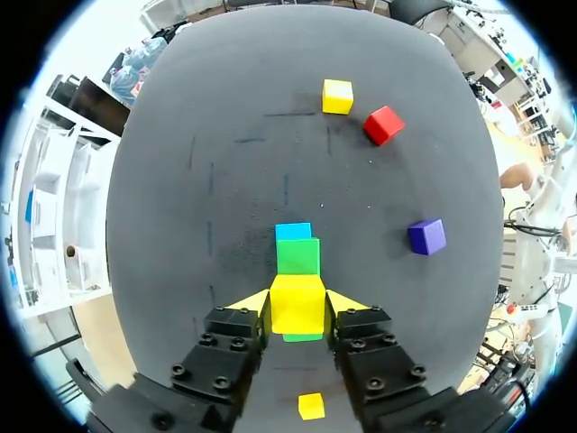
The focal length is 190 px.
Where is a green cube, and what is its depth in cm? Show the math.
Pixel: (297, 254)
Opposite edges: (277, 256), (319, 256)
Size in pixels = 319 - 277 = 42 px
Physical size: about 2.9 cm
Distance = focal length * physical size / size in pixels = 190 * 2.9 / 42 = 13.1 cm
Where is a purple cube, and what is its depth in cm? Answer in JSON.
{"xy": [427, 234], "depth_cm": 15.6}
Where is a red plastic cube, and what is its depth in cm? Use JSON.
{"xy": [383, 124], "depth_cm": 16.2}
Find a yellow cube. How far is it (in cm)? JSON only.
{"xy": [337, 92], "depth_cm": 16.4}
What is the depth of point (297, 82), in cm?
19.9
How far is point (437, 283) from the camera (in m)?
0.183
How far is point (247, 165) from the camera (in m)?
0.193
